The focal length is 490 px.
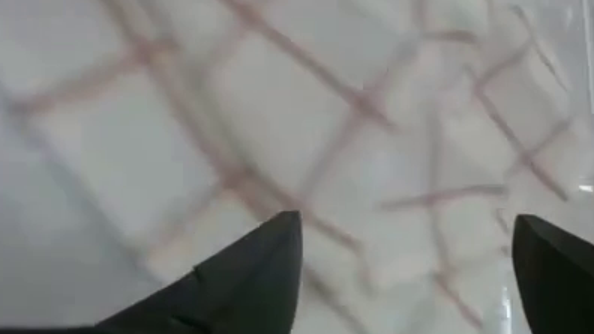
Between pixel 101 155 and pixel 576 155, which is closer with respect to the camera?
pixel 101 155

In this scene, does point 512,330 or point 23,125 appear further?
point 512,330

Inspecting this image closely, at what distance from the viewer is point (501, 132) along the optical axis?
338 millimetres

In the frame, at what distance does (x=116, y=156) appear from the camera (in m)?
0.20

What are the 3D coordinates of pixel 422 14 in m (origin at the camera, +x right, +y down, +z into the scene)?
(0.082, -0.100, 0.306)

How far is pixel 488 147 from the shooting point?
1.076ft

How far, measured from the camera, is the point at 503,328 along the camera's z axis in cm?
31.7

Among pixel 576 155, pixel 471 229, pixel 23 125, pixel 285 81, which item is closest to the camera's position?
pixel 23 125

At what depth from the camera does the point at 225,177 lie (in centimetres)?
22.5

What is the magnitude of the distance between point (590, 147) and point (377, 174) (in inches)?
10.11

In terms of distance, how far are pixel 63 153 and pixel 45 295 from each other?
0.05 meters

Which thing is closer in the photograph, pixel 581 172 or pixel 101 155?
pixel 101 155

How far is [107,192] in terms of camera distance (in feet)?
0.66

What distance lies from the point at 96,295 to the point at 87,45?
0.316 feet

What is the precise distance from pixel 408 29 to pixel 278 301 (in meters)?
0.25

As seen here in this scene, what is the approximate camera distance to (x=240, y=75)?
0.23 metres

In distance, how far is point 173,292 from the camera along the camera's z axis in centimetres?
7.0

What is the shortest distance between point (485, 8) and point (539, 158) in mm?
124

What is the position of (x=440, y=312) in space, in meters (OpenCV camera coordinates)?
(0.086, 0.087, 0.287)

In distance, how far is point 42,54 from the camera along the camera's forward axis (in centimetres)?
19.3

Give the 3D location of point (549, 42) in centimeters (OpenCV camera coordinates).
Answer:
(21.7, -10.7, 38.8)

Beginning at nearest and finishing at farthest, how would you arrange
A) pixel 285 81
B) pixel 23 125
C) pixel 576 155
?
pixel 23 125, pixel 285 81, pixel 576 155

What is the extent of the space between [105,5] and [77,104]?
0.04m
